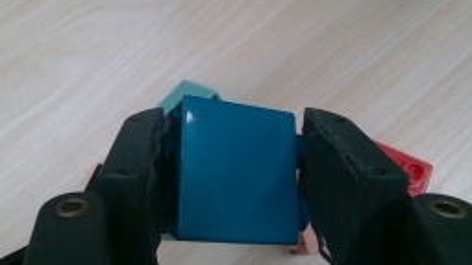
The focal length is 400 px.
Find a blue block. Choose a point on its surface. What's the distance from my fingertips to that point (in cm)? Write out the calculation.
Where the fingertips would meet: pixel (234, 149), depth ≈ 11.4 cm
Blue block: pixel (236, 164), depth ≈ 9.5 cm
Ahead = object depth − fingertip depth = 9.5 − 11.4 = -1.9 cm
Right of the fingertips ≈ -0.1 cm
Down from the fingertips ≈ 0.2 cm
Straight-line distance = √(ahead² + right² + down²) = √((-1.9)² + (-0.1)² + 0.2²) = 1.9 cm
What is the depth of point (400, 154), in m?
0.169
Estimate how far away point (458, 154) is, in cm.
18.6
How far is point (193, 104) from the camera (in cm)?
9.7
